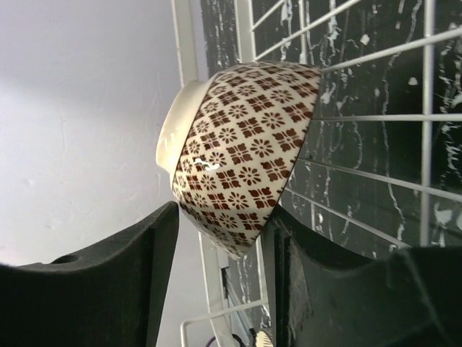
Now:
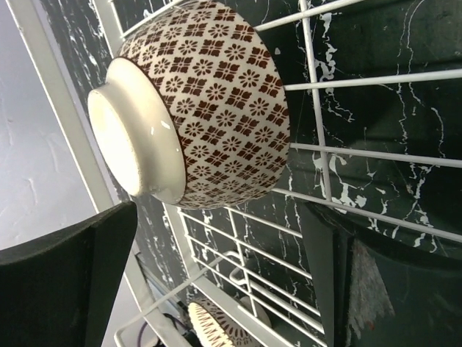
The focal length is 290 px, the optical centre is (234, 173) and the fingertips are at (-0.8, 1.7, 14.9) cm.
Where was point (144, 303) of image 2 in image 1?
[214, 305]
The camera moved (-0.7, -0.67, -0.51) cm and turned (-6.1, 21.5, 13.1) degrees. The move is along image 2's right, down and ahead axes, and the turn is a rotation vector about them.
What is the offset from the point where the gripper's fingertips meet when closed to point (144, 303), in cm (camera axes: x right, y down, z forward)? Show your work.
Same point in image 1: (214, 305)
Lens distortion: too large to triangulate
Estimated depth ≈ 26.8 cm
Right of the camera ≈ -8.5 cm
Down from the camera ≈ 12.1 cm
From the fingertips = (right, down, depth) - fingertips = (-8.5, 12.1, 26.8) - (-0.8, 1.7, 14.9) = (-7.7, 10.4, 11.9) cm
Between the fingers? no
